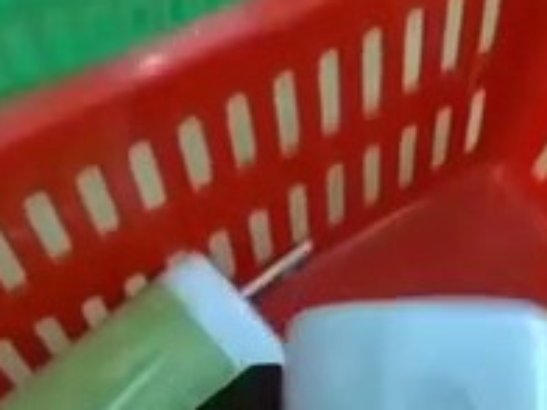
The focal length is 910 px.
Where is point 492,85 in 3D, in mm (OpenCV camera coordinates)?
(36, -19, 147)

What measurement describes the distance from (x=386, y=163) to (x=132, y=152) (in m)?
0.04

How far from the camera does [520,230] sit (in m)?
0.16

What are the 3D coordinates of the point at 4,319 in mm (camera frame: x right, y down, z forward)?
(-36, 16, 126)

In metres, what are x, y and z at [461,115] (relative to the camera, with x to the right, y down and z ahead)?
(0.031, -0.015, 0.149)

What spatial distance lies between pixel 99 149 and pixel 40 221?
13 millimetres

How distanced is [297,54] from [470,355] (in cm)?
5.1

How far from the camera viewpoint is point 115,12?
16.0cm

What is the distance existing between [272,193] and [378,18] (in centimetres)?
3.1

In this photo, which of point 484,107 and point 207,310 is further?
point 484,107

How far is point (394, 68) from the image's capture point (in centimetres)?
13.2

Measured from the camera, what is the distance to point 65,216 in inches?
4.68

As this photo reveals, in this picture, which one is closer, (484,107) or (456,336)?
(456,336)

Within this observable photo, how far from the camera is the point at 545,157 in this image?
6.09 inches

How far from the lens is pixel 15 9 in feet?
0.49

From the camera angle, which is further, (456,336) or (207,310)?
(207,310)

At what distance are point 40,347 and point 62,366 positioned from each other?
0.01 m

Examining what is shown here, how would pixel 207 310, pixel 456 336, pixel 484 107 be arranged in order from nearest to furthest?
pixel 456 336 → pixel 207 310 → pixel 484 107

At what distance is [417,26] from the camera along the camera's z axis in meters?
0.13

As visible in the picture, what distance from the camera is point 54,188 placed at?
0.378ft

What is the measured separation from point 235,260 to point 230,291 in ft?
0.07

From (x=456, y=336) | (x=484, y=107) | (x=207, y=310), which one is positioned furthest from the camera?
(x=484, y=107)

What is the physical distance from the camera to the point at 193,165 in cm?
13.3
